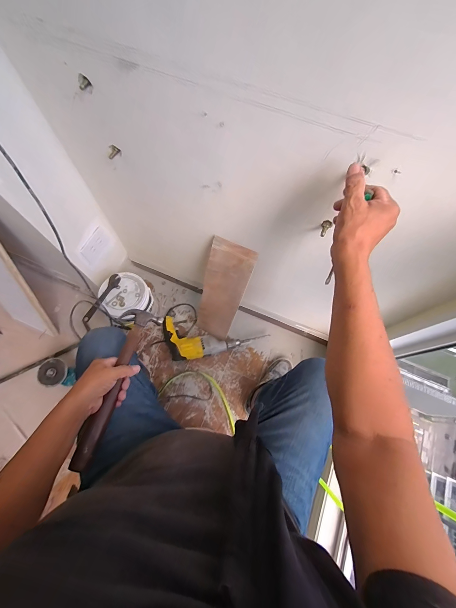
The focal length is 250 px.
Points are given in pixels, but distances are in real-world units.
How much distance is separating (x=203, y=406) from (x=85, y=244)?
70.9 cm

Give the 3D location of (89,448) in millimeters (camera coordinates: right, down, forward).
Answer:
(-247, 257, 451)

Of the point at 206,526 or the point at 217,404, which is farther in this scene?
the point at 217,404

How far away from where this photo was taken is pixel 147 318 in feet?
1.930

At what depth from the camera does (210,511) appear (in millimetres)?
244

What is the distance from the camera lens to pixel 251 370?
103.1 cm

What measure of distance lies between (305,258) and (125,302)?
2.050ft

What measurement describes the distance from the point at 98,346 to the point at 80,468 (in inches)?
9.59

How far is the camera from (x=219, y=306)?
89.8 cm

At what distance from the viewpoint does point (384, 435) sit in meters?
0.273

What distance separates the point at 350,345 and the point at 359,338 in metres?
0.014

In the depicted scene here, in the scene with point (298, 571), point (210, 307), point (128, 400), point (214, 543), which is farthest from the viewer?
point (210, 307)

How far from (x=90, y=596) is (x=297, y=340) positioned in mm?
959

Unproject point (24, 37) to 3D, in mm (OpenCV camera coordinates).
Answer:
(-369, -485, 459)

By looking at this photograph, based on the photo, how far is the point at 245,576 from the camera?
0.610ft

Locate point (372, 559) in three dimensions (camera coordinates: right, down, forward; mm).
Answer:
(119, 209, 206)

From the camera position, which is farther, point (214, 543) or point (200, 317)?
point (200, 317)

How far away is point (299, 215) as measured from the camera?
1.672ft

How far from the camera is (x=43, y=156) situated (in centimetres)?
58.0

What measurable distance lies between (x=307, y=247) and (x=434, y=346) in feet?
1.293

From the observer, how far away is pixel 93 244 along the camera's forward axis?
846 mm

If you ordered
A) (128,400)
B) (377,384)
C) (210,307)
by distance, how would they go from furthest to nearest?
(210,307) > (128,400) > (377,384)

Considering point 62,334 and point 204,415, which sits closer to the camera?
point 204,415
